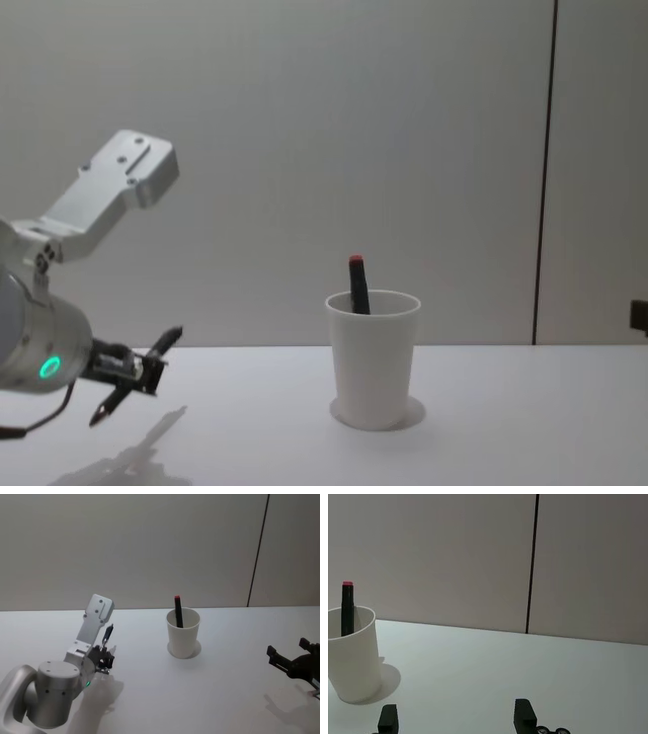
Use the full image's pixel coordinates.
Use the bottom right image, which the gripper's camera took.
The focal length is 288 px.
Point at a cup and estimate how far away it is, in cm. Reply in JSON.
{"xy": [349, 659], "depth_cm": 35.1}
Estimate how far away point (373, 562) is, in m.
0.541
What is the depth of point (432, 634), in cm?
54.4
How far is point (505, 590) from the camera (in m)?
0.500
